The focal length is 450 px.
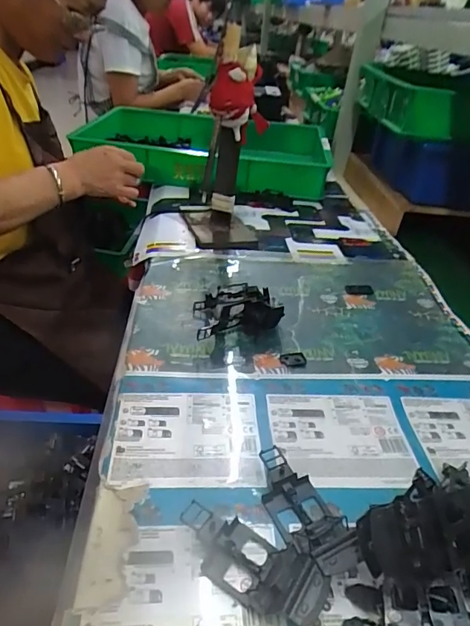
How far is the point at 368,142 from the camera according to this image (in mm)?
1174

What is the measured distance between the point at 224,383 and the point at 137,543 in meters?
0.186

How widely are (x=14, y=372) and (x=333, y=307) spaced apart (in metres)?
0.551

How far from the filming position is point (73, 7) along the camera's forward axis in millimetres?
836

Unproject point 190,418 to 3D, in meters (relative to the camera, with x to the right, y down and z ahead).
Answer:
(-0.043, 0.103, 0.439)

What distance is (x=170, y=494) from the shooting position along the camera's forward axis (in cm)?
37.1

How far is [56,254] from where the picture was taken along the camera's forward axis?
0.792m

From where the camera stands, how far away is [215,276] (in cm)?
66.9

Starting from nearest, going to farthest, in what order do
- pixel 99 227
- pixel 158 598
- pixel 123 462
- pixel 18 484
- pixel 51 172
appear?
1. pixel 158 598
2. pixel 123 462
3. pixel 18 484
4. pixel 51 172
5. pixel 99 227

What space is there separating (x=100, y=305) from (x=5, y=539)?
469 millimetres

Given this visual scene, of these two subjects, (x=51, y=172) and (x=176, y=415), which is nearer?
(x=176, y=415)

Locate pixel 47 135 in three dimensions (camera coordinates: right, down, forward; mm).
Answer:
(-323, -307, 781)

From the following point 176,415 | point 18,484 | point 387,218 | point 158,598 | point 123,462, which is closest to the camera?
point 158,598

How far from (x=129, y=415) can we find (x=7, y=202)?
38.9 cm

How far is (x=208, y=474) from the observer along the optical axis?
39.0 centimetres

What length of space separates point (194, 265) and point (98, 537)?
43.1cm

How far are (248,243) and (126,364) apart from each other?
1.157 ft

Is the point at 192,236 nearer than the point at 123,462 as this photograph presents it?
No

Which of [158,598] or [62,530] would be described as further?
[62,530]

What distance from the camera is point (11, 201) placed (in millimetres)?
637

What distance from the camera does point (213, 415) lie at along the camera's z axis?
44.4cm

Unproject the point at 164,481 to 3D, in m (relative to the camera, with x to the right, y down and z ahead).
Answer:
(-0.059, 0.142, 0.380)

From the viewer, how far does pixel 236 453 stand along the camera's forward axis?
0.413 meters
